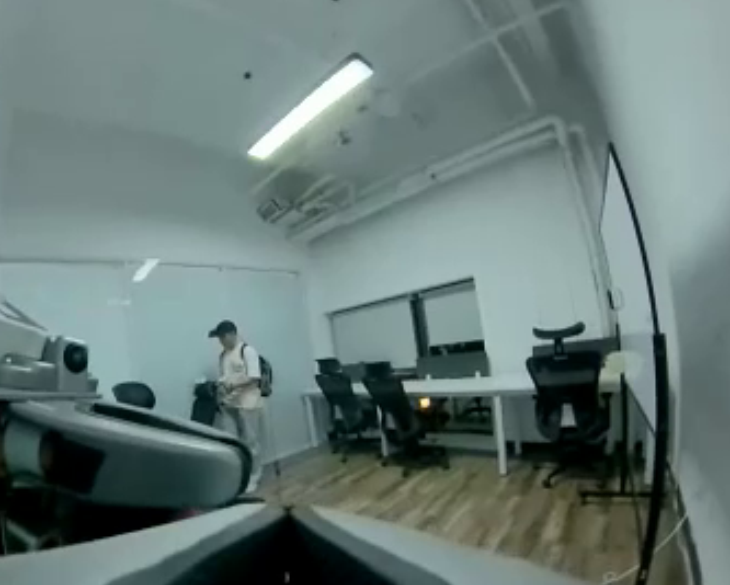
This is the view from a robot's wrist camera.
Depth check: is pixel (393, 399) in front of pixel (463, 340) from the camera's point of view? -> yes
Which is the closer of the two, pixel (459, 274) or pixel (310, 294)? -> pixel (459, 274)
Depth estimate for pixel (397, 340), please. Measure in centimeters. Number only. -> 363
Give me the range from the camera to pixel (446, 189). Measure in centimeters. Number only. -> 325
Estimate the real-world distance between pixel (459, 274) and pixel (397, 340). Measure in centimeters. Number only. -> 96
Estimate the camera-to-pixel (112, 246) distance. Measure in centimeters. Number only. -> 278
